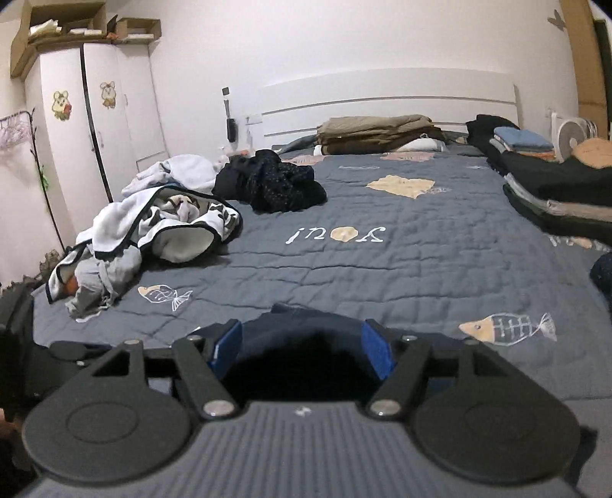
sensor-to-surface at (475,270) distance (cm)	38.9
nearest to cam (the surface at (420,287)|the surface at (209,49))	surface at (420,287)
estimated depth of the surface at (102,272) (cm)	45.1
est. distance the surface at (474,244) to the surface at (420,287) (cm)	17.4
distance camera to the surface at (474,244) (cm)	45.6
